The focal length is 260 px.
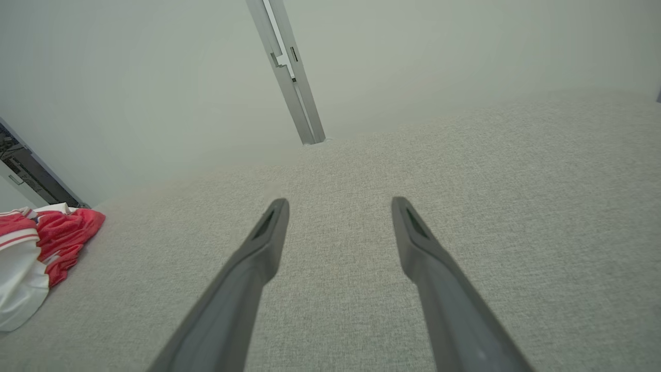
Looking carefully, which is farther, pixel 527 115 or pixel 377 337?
pixel 527 115

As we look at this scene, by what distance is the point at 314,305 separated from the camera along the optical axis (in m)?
0.205

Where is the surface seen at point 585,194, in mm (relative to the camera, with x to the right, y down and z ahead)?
(227, 8, 217)

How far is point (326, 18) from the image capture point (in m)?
0.599

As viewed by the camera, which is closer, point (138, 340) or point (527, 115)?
point (138, 340)

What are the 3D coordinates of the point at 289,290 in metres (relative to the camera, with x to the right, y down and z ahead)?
(-0.034, 0.091, 0.220)

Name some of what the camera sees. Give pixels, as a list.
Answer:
- garment (36, 243)

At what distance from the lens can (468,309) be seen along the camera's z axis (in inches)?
2.43

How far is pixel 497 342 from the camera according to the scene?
0.179 feet

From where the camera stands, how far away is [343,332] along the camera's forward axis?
18.4 centimetres

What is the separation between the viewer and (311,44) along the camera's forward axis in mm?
633

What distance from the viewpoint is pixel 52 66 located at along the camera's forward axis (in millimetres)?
694

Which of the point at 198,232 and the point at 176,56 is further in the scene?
the point at 176,56

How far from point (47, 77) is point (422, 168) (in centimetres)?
108.3

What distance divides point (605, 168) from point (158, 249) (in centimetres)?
50.3

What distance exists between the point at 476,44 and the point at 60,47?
1108mm

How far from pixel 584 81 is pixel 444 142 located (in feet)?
2.028

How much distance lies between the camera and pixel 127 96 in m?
0.739
